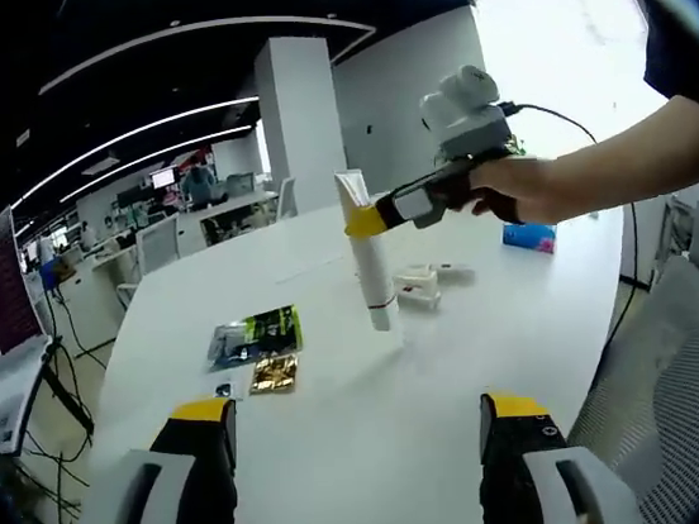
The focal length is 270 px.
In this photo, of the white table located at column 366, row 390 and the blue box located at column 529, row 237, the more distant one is the blue box.
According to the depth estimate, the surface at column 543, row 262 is 46.5 cm from the camera.
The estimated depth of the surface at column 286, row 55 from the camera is 233.5 cm.
